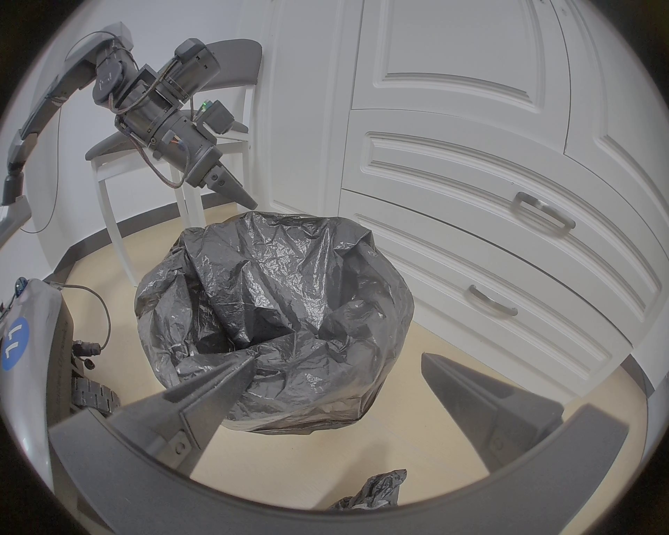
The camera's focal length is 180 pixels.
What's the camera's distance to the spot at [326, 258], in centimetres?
Its depth is about 18 centimetres.
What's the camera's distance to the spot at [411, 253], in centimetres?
Its depth is about 36 centimetres.
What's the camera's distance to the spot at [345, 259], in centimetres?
Its depth is about 17 centimetres.
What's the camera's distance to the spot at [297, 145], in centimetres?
Its depth is about 45 centimetres.
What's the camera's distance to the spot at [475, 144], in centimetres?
Its depth is about 20 centimetres.
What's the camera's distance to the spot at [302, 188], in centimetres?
Its depth is about 51 centimetres.
